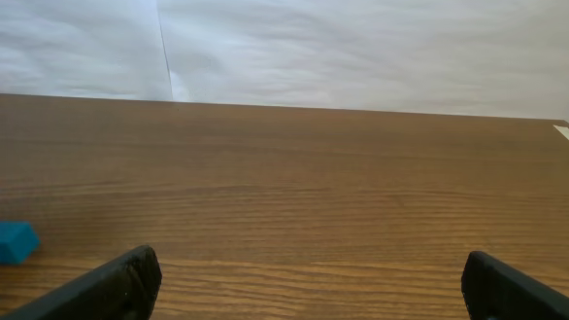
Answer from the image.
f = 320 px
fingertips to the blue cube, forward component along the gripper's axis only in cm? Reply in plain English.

About 14.2 centimeters, forward only.

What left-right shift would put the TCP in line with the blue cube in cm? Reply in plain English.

Around 26.5 centimeters left.

